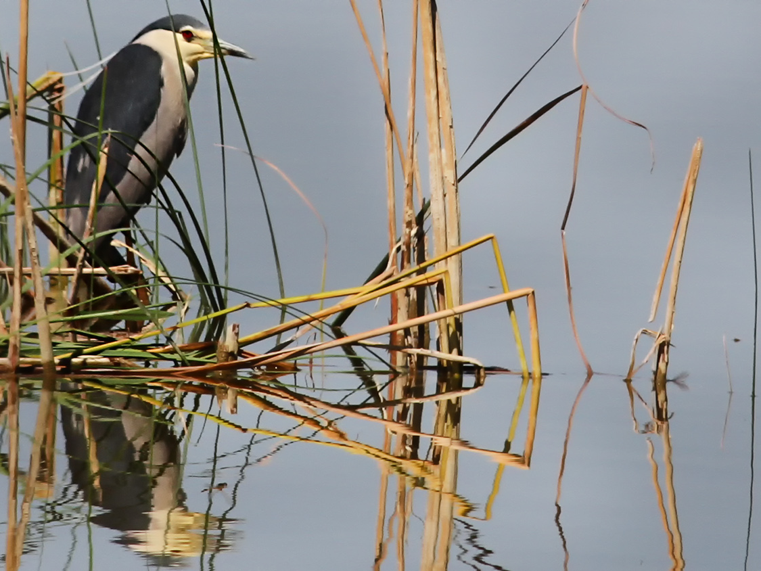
Operator: Which sits in front relative to the camera, the spot at pixel x=435, y=98 or the black-crowned night heron?
Robot: The spot at pixel x=435, y=98
Operator: Range to the spot at pixel x=39, y=377?
Robot: Around 1.65 meters
Operator: distance camera the spot at pixel x=192, y=352
Robot: Around 1.76 meters
Operator: How far is the spot at pixel x=216, y=289 from the black-crowned night heron seen at x=135, y=124?
Robot: Around 0.84 meters
Operator: What distance is the spot at pixel x=216, y=289 from the camera at?
Robot: Around 1.80 meters
